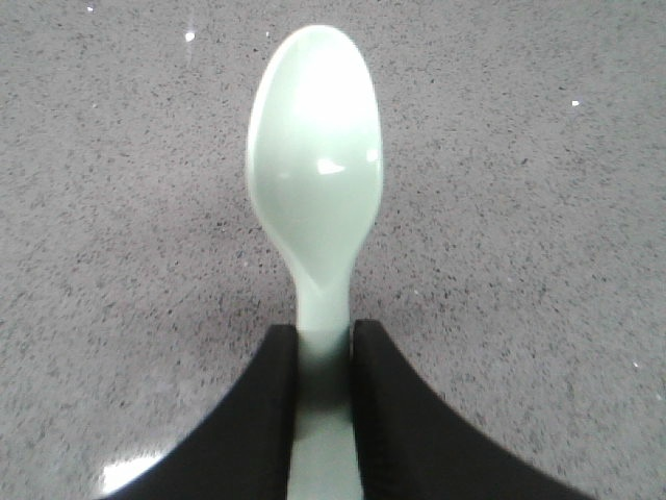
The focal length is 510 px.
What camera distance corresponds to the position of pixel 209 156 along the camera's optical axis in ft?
1.19

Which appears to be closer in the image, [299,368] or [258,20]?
[299,368]

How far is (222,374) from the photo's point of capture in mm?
330

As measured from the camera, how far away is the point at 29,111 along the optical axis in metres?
0.36

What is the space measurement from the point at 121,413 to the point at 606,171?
1.219ft

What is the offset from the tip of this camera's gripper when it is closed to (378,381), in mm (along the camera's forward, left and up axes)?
(-31, -9, 4)

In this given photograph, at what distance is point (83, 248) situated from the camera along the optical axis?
341 mm

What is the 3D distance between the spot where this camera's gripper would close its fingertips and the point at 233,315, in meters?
0.23

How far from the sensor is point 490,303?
1.157 ft

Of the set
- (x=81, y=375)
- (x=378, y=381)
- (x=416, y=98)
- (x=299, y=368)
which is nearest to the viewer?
(x=378, y=381)

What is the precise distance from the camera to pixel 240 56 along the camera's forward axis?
0.38m

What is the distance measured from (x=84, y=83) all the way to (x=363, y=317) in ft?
0.84

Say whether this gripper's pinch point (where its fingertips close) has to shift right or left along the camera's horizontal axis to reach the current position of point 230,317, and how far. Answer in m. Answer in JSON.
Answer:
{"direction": "left", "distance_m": 0.060}

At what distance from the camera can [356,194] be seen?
122 mm

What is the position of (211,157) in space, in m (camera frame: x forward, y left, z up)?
(0.363, 0.077, 0.050)

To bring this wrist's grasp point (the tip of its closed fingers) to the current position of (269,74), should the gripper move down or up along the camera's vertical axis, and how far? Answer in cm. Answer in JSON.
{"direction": "up", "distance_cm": 6.6}

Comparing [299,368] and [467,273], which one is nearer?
[299,368]

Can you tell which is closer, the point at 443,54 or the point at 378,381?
the point at 378,381

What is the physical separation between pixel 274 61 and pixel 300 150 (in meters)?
0.02

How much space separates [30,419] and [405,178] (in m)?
0.29

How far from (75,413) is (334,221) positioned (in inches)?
10.85

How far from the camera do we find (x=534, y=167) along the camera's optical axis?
37.9 centimetres

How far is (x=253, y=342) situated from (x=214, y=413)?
260 millimetres

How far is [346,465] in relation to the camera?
12.1cm

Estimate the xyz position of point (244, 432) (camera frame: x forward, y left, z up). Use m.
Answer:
(0.075, 0.011, -0.029)

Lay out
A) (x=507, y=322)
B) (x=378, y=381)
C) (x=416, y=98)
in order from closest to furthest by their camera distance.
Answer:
(x=378, y=381) → (x=507, y=322) → (x=416, y=98)

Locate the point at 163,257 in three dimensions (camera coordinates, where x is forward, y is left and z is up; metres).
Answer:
(0.344, 0.105, -0.020)
